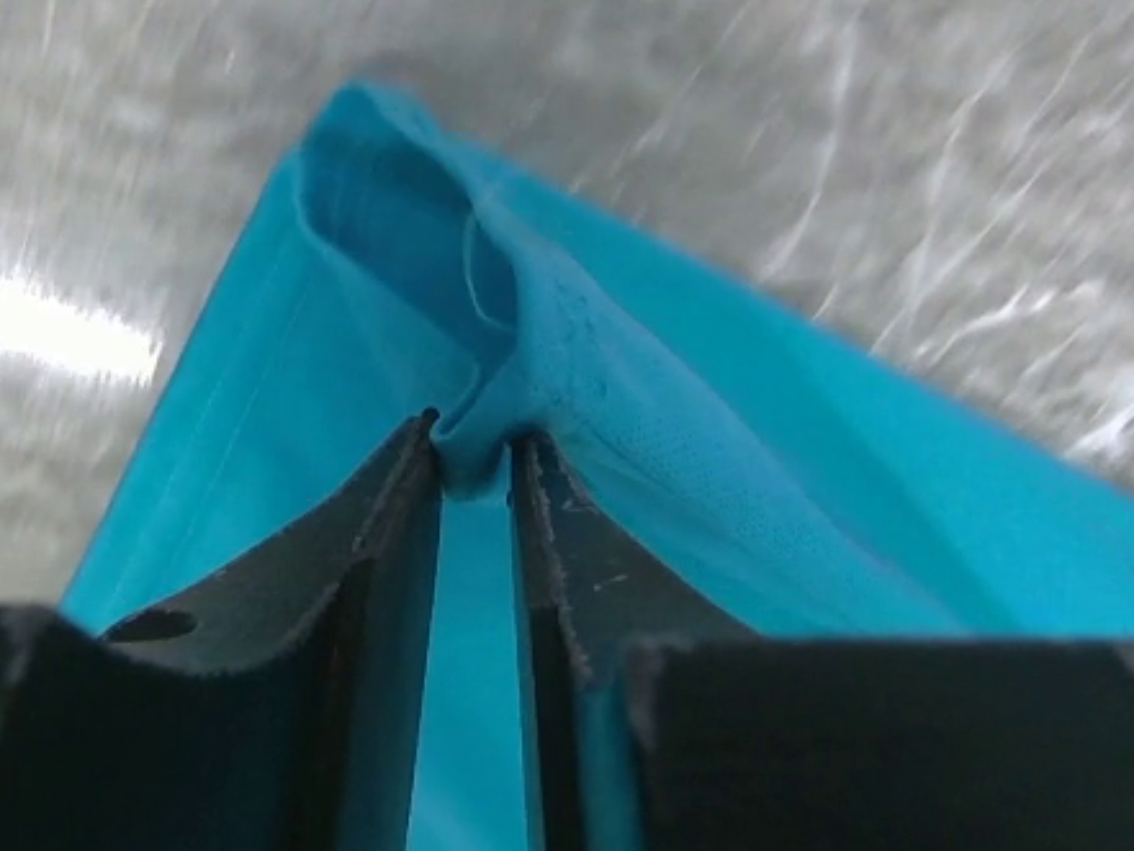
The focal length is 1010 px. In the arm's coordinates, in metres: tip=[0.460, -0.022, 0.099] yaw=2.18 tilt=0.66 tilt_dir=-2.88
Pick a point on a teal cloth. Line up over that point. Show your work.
Teal cloth: at (405, 276)
Spot straight below the gripper: (405, 320)
Gap right in the image ≈ 0.000 m
Gap up in the image ≈ 0.009 m
Image right, in the arm's axes = (cos(yaw), sin(yaw)) = (cos(2.18), sin(2.18)) = (-0.572, 0.820)
Image up, in the arm's axes = (-sin(yaw), cos(yaw)) = (-0.820, -0.572)
Move = gap right × image right + gap up × image up = 0.000 × (-0.572, 0.820) + 0.009 × (-0.820, -0.572) = (-0.007, -0.005) m
Goal = tip + move = (0.460, -0.022) + (-0.007, -0.005) = (0.453, -0.027) m
Distance to move = √((-0.007)² + (-0.005)²) = 0.009 m
Already lined up (within 0.02 m)? 0.009 < 0.02, so yes
